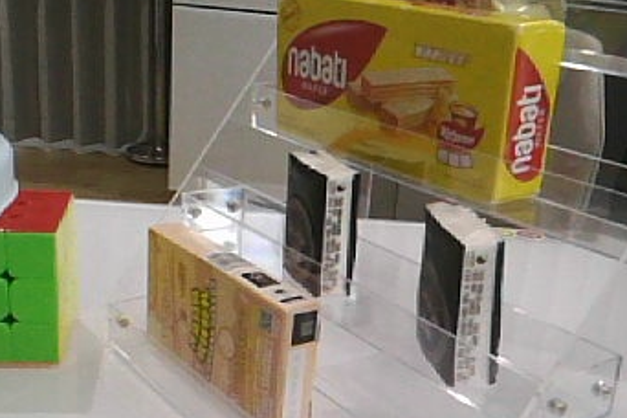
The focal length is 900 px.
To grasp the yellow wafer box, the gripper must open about nine centimetres.
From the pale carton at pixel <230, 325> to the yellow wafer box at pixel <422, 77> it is seventeen centimetres.
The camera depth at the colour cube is fifty-five centimetres.
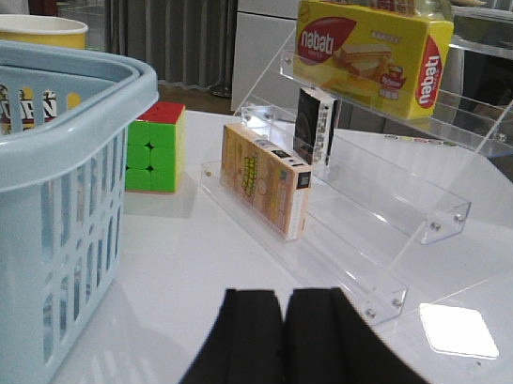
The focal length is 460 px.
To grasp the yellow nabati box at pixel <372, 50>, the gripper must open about nine centimetres.
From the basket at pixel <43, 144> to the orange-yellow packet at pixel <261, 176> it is thirty-two centimetres.
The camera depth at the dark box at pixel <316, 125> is forty-eight centimetres.
